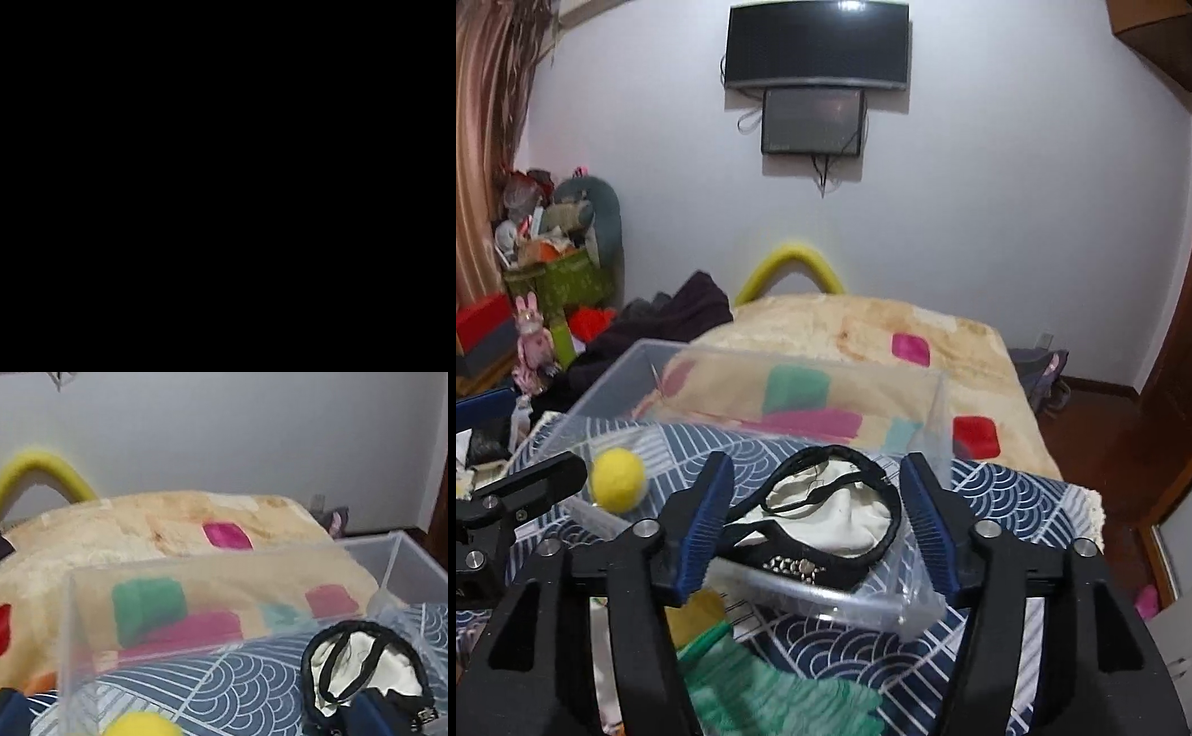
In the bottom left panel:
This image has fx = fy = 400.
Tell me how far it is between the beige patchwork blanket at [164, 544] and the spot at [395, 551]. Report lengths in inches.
about 18.4 in
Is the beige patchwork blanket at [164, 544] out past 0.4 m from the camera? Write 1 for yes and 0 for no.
1
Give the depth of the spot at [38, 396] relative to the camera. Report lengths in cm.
about 122.2 cm
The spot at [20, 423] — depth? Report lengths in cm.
about 123.8 cm
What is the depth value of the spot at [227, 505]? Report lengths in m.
about 0.897 m
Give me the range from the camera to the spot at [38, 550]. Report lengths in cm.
about 62.2 cm
